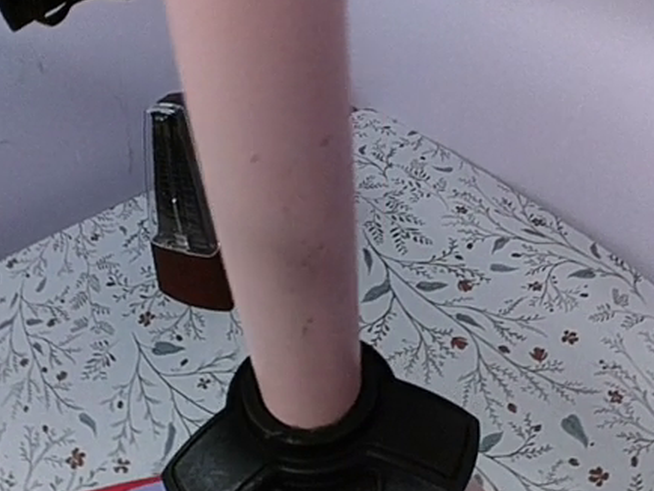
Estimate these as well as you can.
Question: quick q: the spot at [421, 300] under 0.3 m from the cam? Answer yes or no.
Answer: no

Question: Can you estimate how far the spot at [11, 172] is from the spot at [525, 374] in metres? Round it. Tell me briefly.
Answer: Roughly 0.67 m in a straight line.

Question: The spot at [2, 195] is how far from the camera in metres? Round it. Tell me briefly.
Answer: I'd estimate 0.62 m.

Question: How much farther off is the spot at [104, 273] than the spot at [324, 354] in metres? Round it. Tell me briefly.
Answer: The gap is 0.48 m.

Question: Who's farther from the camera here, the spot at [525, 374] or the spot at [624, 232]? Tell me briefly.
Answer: The spot at [624, 232] is the more distant one.

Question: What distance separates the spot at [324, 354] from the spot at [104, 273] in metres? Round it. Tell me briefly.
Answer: approx 0.55 m

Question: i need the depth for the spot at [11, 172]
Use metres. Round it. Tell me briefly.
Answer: The camera is 0.61 m from the spot at [11, 172].

